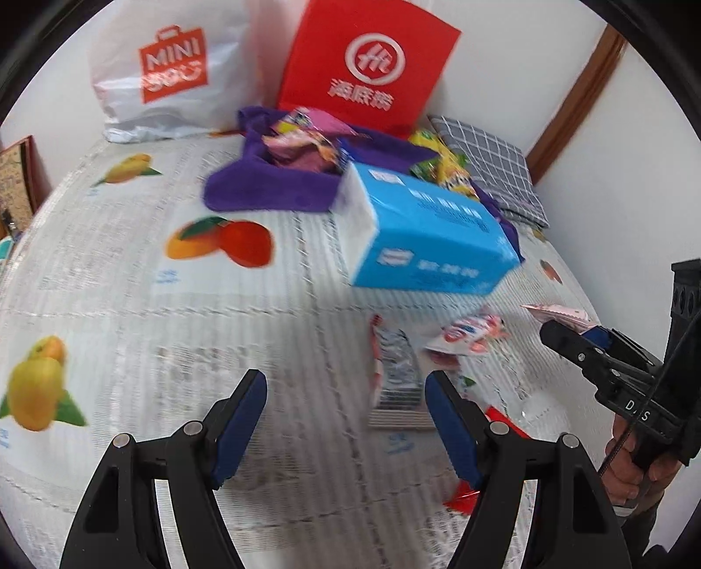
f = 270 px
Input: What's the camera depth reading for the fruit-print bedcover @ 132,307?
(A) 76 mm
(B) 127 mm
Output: B
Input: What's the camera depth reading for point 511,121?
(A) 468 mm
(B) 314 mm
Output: A
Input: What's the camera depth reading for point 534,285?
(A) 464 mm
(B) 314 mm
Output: B
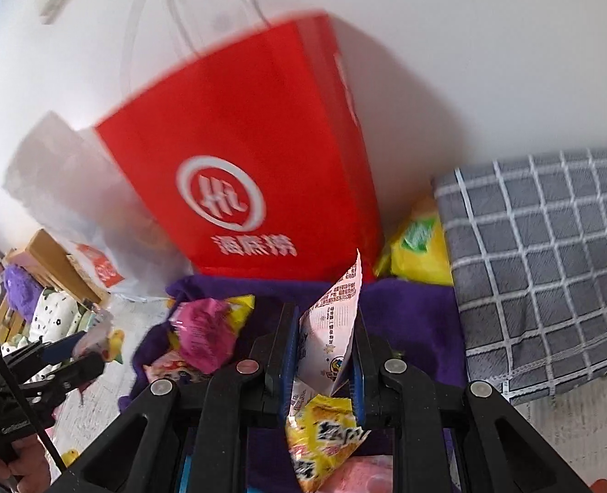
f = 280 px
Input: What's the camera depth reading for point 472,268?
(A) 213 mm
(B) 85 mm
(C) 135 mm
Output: A
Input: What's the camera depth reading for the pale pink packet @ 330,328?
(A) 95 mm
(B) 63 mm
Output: A
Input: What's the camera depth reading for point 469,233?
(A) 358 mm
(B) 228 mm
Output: B
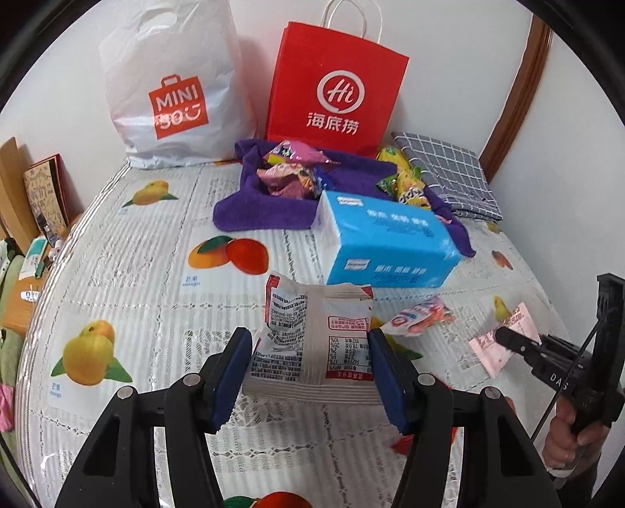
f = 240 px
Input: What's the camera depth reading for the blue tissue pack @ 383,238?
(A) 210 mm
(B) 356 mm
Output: A
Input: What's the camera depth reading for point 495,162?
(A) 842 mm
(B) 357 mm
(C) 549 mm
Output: C
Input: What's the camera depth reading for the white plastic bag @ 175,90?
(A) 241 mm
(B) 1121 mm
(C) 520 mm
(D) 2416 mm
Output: A
